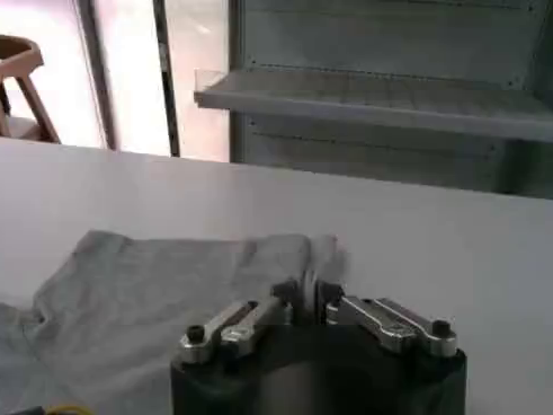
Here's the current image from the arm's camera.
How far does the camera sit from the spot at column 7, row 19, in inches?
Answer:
65.3
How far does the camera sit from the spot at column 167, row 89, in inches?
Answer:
33.1
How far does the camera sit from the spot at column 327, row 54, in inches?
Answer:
39.8
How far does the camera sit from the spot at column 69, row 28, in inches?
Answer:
63.4
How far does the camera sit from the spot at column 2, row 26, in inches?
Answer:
65.9
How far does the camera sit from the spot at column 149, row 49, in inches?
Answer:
60.8
